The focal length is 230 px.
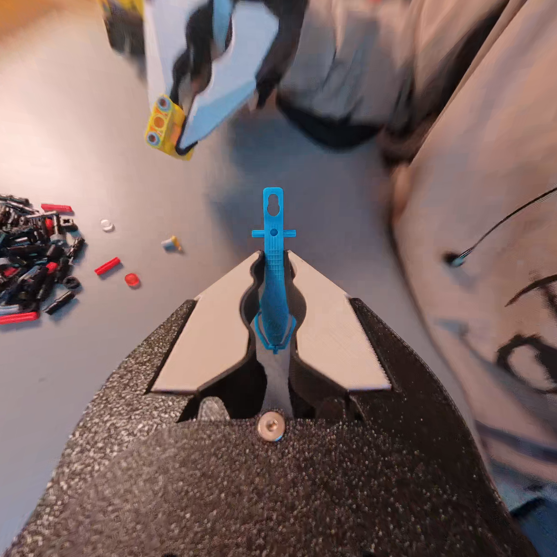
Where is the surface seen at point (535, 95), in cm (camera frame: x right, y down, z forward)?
(18.6, -13.2, 16.9)

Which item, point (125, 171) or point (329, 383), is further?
point (125, 171)

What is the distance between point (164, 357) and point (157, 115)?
10.9 cm

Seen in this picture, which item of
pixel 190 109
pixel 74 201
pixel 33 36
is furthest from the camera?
pixel 33 36

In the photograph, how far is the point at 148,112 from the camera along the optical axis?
0.765 feet

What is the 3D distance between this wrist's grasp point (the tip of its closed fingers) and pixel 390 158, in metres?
0.300

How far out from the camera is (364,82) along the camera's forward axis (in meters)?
0.262

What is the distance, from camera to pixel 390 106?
29.1 cm

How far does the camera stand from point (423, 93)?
274 millimetres

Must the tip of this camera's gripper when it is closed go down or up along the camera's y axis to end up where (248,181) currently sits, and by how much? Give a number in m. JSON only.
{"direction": "up", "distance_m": 0.084}

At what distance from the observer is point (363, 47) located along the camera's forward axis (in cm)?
24.1

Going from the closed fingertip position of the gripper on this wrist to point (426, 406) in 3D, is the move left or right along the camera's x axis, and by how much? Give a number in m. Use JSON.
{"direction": "right", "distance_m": 0.038}

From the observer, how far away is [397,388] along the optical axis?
0.064 m

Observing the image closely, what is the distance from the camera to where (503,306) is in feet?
0.570

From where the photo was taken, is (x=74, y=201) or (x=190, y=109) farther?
(x=74, y=201)

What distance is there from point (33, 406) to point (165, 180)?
175mm

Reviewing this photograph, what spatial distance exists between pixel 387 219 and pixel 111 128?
29.7 centimetres

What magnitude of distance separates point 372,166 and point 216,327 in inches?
12.94

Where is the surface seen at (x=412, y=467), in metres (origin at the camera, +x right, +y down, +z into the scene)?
(0.026, 0.037, 0.046)

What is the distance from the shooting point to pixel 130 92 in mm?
236

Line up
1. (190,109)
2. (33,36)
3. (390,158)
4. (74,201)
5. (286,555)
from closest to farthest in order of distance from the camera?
(286,555)
(190,109)
(74,201)
(33,36)
(390,158)

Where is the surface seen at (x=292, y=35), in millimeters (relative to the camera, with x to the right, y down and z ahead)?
(9, -156, 150)

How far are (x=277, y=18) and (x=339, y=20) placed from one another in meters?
0.132

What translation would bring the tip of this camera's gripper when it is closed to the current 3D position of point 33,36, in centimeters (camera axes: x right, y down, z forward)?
(-23.7, -22.0, 7.4)

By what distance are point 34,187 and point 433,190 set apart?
33.0cm

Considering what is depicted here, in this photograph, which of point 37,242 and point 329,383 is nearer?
point 329,383

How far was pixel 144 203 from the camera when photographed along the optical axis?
189 millimetres
